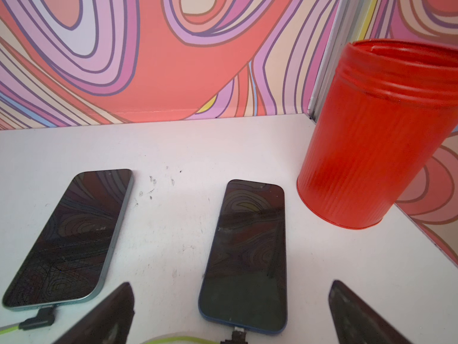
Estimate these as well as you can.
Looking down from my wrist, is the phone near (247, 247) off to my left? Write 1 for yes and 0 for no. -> 0
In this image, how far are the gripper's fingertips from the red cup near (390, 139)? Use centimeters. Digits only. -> 16.3
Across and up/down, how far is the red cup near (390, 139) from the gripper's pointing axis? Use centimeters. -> right 12.6, then up 4.2
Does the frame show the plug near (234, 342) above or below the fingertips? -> below
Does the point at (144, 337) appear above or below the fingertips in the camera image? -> below
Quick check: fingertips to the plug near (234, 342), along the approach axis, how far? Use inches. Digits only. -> 0.7
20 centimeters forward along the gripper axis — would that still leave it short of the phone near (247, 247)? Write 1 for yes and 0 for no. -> 0
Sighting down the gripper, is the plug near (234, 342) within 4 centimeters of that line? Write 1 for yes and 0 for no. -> 0
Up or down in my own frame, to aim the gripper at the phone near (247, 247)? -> down
